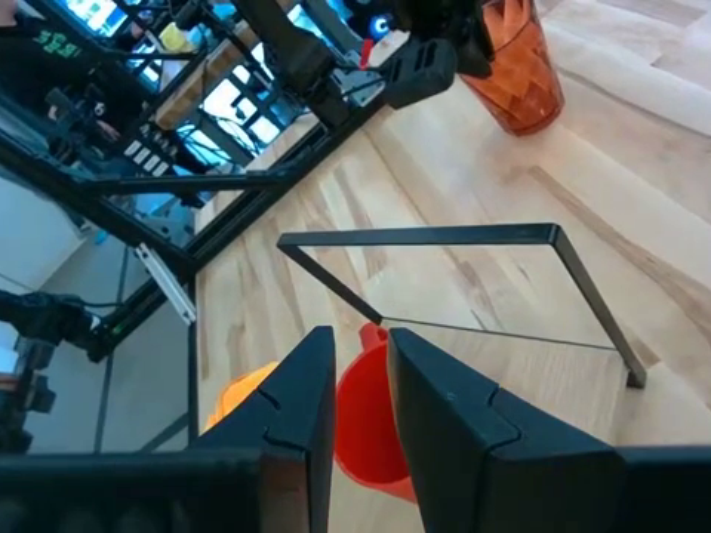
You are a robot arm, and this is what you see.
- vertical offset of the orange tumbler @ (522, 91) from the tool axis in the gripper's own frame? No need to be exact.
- It's 5 cm up.
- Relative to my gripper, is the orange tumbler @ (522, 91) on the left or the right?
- My answer: right.
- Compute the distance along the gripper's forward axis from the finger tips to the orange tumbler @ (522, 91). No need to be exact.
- 39 cm or so.
